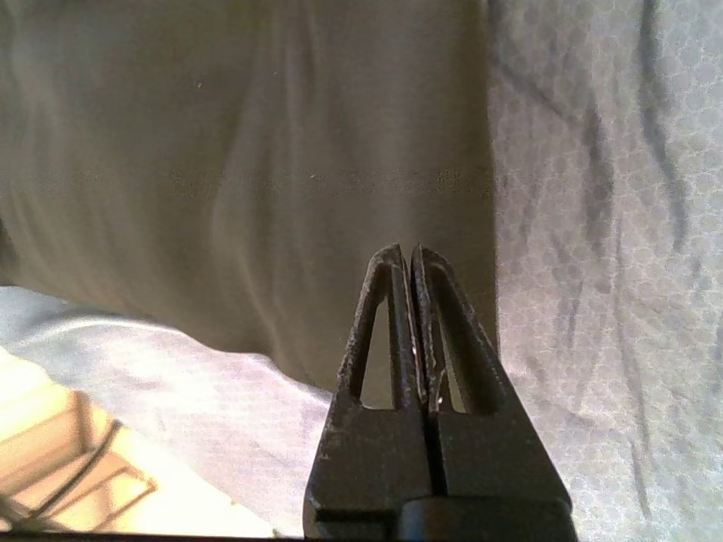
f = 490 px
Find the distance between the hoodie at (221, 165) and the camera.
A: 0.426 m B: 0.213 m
B
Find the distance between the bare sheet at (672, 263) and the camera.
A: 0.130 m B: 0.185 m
B
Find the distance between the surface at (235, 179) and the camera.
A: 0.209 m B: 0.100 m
A
